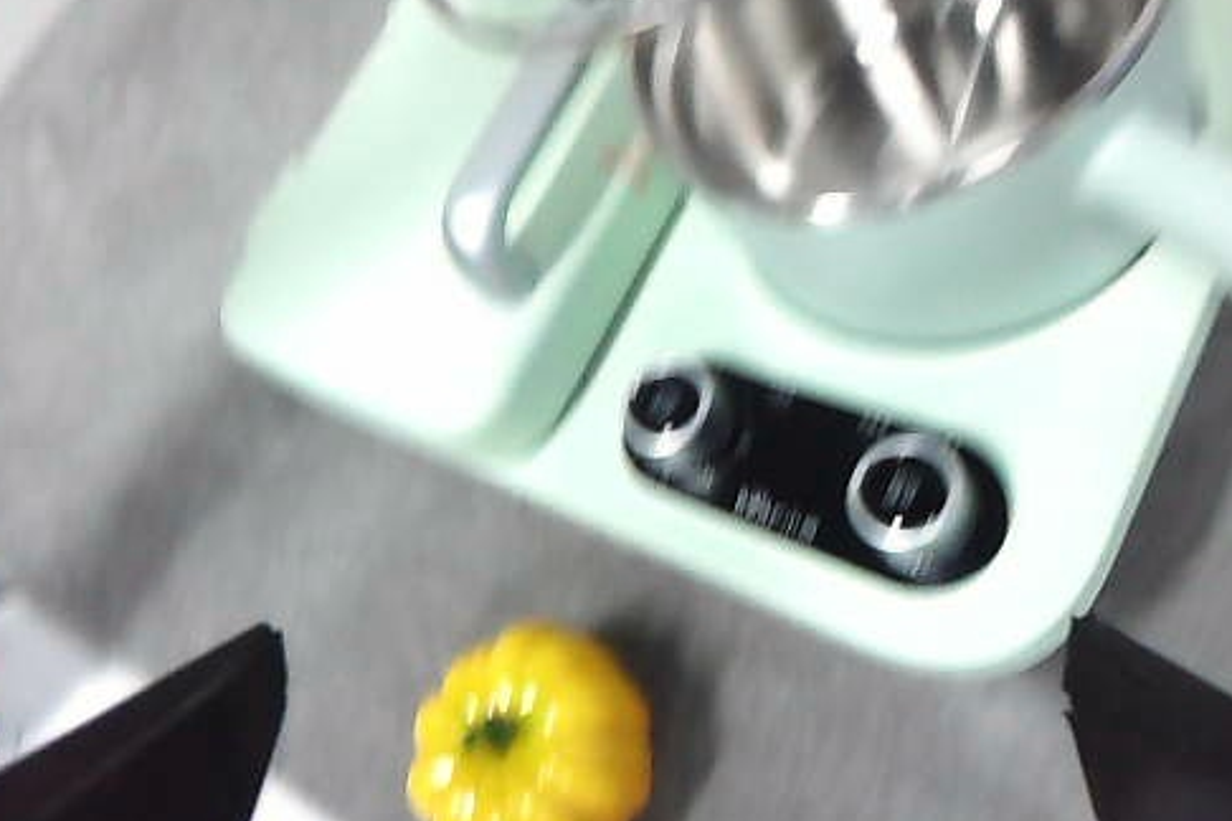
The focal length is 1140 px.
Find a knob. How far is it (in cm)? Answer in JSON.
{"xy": [911, 490], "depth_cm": 32.2}
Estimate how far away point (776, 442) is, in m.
0.365
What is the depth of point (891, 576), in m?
0.331
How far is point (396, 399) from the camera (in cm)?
40.5
